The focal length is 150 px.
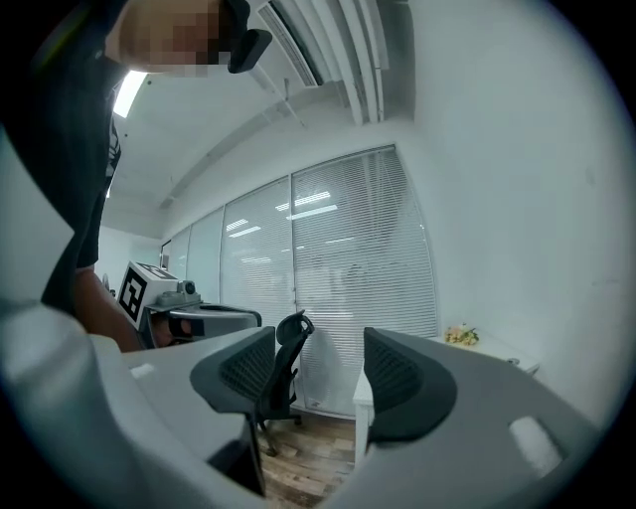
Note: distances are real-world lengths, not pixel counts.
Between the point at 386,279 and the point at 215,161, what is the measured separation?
138.37 inches

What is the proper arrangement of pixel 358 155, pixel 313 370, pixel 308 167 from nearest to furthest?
pixel 313 370
pixel 358 155
pixel 308 167

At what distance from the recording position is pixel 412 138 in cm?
114.2

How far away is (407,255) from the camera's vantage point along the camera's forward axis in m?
1.048

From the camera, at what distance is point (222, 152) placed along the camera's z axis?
7.334 ft

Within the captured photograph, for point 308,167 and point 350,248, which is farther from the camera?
point 308,167

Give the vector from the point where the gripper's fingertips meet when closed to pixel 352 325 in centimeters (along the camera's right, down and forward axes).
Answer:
(27.8, 52.2, 99.3)

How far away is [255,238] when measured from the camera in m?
1.601

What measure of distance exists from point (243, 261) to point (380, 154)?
1.835 m

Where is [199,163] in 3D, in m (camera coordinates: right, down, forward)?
(-2.363, -1.779, 2.271)

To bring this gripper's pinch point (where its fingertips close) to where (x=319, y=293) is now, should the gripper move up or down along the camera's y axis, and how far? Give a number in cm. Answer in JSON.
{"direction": "down", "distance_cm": 29.4}

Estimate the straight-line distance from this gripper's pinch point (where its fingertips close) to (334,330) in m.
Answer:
1.195

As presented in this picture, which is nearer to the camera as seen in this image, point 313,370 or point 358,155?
point 313,370

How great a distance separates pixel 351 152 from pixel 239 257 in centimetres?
168.4

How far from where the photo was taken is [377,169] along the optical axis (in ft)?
4.091

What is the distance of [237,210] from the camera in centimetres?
182.2

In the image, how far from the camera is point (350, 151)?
135.9 centimetres

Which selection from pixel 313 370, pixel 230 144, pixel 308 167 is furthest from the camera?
pixel 230 144

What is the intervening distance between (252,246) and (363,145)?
159.5 centimetres

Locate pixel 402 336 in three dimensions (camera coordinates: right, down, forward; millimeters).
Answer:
(47, 47, 71)

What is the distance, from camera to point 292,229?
1441 mm

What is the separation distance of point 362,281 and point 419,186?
3.118 ft

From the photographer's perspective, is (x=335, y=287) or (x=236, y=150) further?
(x=236, y=150)

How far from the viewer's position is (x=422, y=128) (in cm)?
110.6

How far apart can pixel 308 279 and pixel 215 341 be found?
4.091ft

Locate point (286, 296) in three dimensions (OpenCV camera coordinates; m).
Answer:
(-0.286, 0.406, 1.336)

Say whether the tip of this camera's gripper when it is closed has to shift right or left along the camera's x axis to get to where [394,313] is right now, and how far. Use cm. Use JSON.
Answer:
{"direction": "right", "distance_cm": 57.6}
